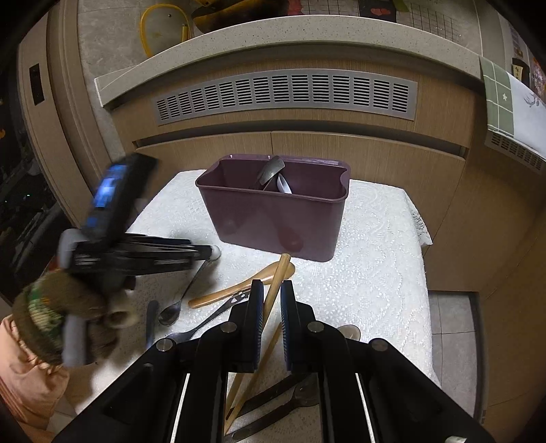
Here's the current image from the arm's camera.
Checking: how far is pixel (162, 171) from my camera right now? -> ~0.552 meters
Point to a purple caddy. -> (273, 218)
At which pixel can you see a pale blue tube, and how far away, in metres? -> no pale blue tube in this image
